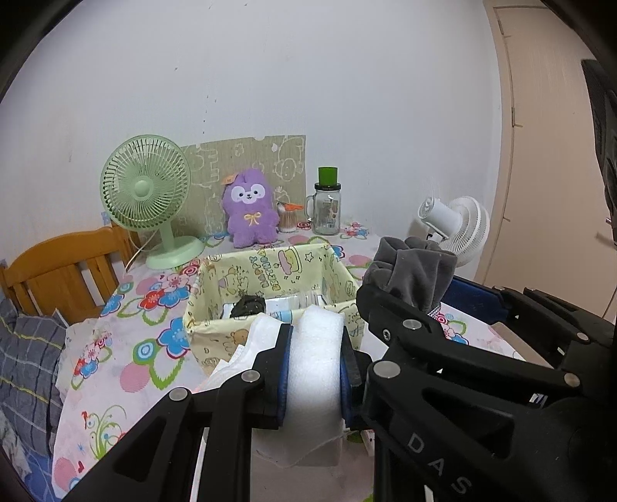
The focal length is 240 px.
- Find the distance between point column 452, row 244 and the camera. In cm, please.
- 73.9 centimeters.
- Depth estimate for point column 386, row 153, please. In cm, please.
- Roughly 73.4 centimeters.
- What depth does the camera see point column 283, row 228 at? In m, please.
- Depth: 0.677 meters.
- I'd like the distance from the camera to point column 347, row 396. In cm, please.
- I'd estimate 6.7 centimeters.
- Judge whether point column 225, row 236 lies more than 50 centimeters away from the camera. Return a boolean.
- true
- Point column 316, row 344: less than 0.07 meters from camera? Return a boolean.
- false
